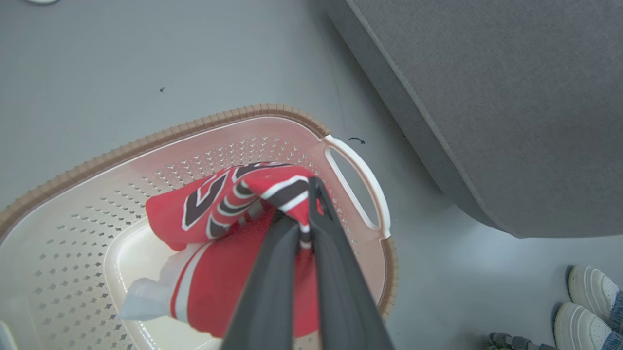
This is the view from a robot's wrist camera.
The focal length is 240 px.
- Depth of the basket near 146,143 from the viewer?
a: 405mm
b: 90mm
c: 191mm
- c
- Check whether the distance from the camera to pixel 462,124 exceeds 400mm.
a: Yes
b: No
- b
- From where this photo was taken, how far away is pixel 478,241?
a: 458mm
b: 212mm
- a
- Is pixel 139,94 out past 200mm from the camera?
a: No
b: Yes
- b
- Who is nearer to the camera, pixel 174,22 or pixel 94,136?
a: pixel 174,22
b: pixel 94,136
- b
- What's the depth to pixel 535,148?
a: 359mm
b: 236mm
- b
- From where this photo was taken, how far away is pixel 520,50?
a: 215mm
b: 468mm
- a
- Estimate the true distance between pixel 535,148 and the basket near 146,143.
a: 366mm
b: 186mm
c: 95mm
- a
